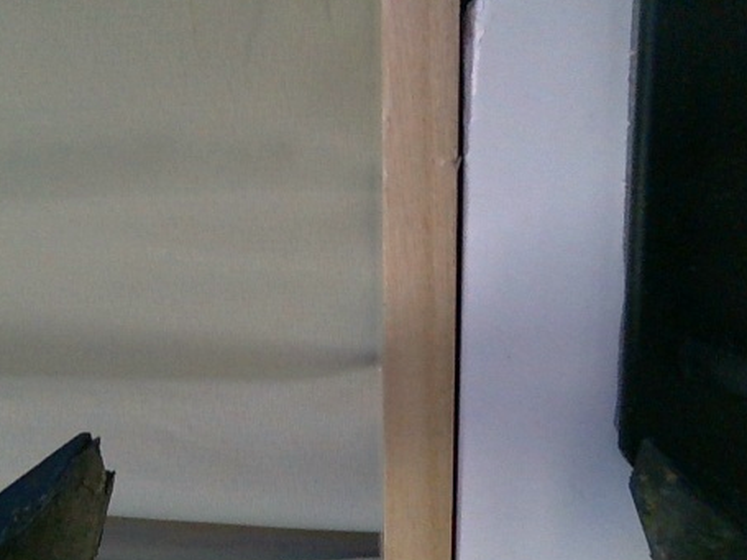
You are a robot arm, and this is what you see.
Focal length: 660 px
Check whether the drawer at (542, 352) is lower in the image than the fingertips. No.
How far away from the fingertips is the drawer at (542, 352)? Around 3.0 cm, I'd say.
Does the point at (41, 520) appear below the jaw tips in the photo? Yes.
